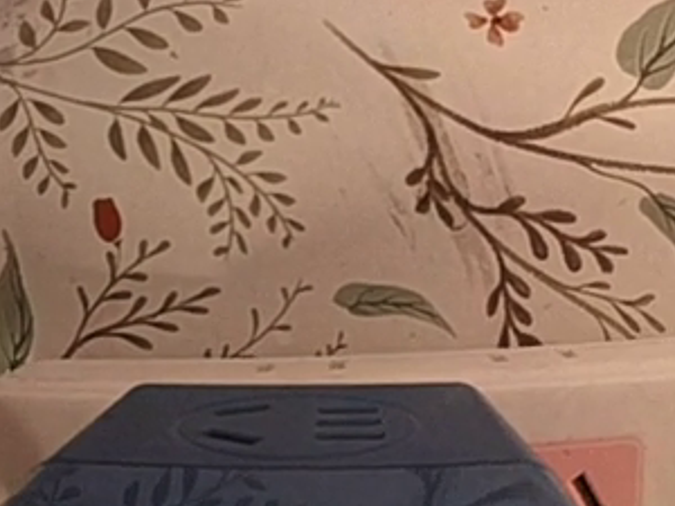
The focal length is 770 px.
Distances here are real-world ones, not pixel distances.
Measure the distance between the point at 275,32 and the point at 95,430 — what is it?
9.9cm

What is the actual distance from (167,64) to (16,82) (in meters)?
0.036

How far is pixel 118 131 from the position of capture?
0.521 ft

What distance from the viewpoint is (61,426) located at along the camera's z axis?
11.8cm

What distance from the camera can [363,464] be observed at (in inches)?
3.10

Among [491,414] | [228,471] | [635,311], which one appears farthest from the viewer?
[635,311]

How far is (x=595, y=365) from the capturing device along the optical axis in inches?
4.89

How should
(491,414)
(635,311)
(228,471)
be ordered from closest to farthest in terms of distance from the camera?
(228,471), (491,414), (635,311)

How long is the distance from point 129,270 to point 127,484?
0.091 metres

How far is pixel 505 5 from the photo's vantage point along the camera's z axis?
15.6 cm

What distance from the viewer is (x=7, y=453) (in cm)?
11.9

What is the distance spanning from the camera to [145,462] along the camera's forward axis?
0.078 metres

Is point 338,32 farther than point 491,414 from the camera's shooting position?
Yes

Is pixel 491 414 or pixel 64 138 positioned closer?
pixel 491 414

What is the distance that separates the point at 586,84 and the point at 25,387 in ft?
0.410

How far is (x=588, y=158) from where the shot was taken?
0.506ft

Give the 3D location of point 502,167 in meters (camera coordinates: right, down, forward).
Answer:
(0.034, -0.017, 0.155)

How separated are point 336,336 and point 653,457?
0.220 ft

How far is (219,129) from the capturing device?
0.158 m

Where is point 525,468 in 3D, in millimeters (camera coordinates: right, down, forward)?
(19, 22, 75)

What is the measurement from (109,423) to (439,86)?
99 millimetres

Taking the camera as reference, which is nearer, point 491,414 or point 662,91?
point 491,414

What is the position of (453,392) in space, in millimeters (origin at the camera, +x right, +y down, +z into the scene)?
(17, 20, 109)
